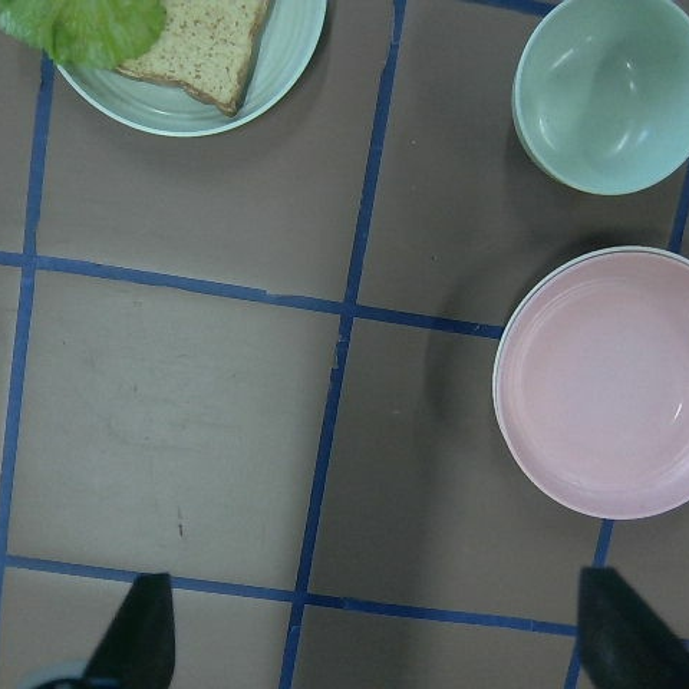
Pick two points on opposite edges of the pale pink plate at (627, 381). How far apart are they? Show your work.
Physical size ≈ 20.9 cm
Opposite edges: (624, 247), (624, 520)
Size in the image = 520 − 247 = 273 px
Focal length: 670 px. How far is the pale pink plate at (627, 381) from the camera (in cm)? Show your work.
Depth = focal length × physical size ÷ size in the image = 670 × 20.9 ÷ 273 = 51.3 cm
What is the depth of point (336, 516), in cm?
53.9
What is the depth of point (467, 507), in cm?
54.3
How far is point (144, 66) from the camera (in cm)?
46.1
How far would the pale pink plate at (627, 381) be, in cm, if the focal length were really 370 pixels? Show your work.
Depth = focal length × physical size ÷ size in the image = 370 × 20.9 ÷ 273 = 28.3 cm
